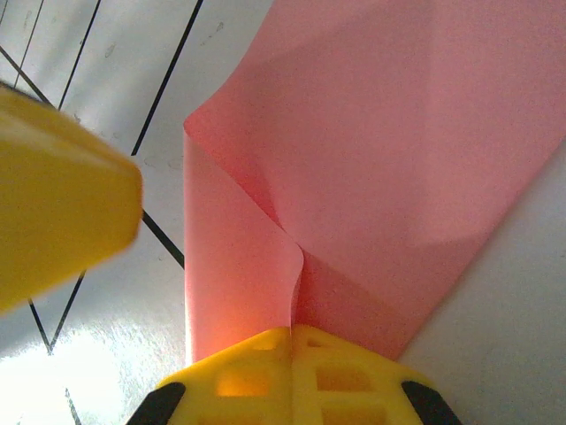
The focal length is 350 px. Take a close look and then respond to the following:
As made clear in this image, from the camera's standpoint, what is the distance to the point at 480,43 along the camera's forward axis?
3.12 inches

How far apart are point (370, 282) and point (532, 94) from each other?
0.054m

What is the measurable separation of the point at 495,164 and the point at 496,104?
1.3 centimetres

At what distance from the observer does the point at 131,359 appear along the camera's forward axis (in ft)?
0.467

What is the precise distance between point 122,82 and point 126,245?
0.458 ft

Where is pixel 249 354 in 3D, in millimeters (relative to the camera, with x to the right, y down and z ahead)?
(-7, 29, 74)

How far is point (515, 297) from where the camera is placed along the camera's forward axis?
70 millimetres

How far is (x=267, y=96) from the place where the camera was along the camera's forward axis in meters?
0.116

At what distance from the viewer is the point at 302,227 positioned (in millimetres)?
101

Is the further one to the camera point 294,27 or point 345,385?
point 294,27

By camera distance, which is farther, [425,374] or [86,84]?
[86,84]

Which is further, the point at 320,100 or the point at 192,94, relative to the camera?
the point at 192,94

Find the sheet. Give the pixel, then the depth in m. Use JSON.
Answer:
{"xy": [398, 133], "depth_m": 0.088}

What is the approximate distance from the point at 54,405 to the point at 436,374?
189 mm

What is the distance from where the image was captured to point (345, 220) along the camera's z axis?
94 millimetres

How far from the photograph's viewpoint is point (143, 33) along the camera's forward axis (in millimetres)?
169

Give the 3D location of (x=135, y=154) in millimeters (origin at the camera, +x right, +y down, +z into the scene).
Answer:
(-67, -28, 159)

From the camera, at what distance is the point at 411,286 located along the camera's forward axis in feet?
0.268
